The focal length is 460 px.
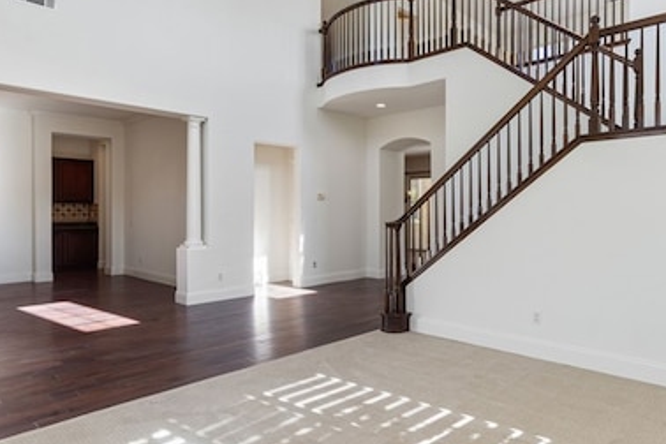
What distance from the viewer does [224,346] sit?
4516mm

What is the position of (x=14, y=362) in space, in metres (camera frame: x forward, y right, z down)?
(4.19, -2.68, 1.20)

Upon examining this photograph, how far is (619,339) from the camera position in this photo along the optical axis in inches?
135

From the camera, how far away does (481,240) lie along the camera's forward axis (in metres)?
4.29

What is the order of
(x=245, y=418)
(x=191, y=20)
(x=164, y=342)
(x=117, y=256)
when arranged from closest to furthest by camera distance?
(x=245, y=418)
(x=164, y=342)
(x=191, y=20)
(x=117, y=256)

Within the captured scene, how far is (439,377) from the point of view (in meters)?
3.49

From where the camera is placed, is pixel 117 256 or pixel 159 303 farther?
pixel 117 256

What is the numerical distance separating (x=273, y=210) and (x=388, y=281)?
4126 millimetres

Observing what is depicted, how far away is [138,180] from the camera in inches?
372

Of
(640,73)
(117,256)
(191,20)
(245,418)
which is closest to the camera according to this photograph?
(245,418)

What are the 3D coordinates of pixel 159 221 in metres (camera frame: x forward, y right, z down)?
(8.87, -3.14, -0.01)

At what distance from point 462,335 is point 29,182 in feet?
27.0

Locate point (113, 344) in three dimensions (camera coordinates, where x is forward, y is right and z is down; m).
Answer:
(4.66, -2.08, 1.19)

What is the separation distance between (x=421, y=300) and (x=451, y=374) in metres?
1.29

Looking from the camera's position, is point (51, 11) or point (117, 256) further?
point (117, 256)

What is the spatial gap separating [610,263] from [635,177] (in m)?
0.69

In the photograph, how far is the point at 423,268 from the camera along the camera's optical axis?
188 inches

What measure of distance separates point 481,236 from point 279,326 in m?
2.45

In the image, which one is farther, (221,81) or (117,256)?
(117,256)

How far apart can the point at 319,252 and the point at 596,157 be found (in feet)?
17.4

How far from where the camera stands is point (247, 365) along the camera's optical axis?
3945 millimetres

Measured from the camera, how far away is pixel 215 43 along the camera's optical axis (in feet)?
22.3

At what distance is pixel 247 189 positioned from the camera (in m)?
7.18
